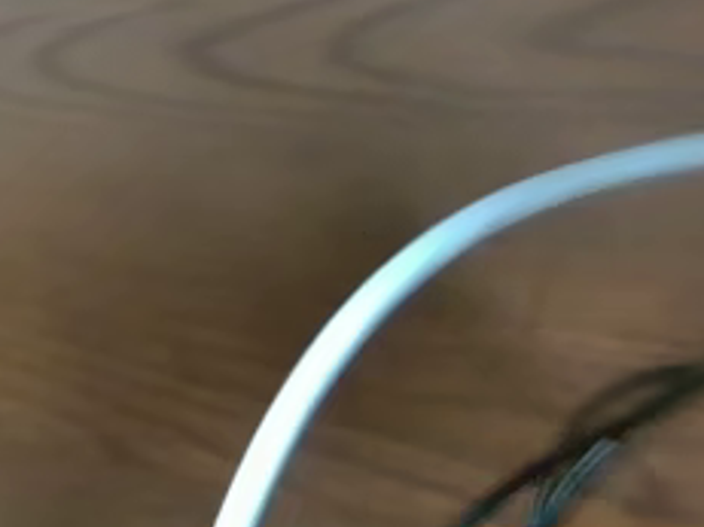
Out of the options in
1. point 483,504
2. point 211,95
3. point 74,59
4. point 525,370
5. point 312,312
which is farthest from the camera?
point 74,59

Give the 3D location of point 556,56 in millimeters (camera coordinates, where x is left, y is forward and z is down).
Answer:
(-91, 488, -96)

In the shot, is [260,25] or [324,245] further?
[260,25]

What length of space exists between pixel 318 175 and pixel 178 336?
105 mm

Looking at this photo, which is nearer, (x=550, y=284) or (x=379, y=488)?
(x=379, y=488)

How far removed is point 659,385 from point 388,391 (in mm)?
101

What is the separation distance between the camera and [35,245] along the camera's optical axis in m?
0.524

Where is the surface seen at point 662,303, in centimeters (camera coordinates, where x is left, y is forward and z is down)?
(-11.6, 40.8, 1.5)

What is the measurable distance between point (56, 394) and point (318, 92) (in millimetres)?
205

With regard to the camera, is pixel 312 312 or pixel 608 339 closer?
pixel 608 339

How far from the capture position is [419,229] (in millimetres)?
457

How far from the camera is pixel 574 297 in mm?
420

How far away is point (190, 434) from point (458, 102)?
0.202 meters

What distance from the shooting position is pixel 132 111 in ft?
1.833

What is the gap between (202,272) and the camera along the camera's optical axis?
480 mm

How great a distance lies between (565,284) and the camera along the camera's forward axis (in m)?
0.424

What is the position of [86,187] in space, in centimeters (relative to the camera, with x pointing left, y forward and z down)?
(14.8, 53.6, -4.3)

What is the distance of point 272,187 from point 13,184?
16.7cm

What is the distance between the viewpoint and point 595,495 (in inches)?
14.76

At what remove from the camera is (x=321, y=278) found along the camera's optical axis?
0.458 m

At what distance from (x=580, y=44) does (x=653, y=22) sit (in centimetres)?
3.1

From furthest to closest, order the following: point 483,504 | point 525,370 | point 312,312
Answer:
point 312,312
point 525,370
point 483,504

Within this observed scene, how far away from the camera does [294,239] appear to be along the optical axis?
0.476m
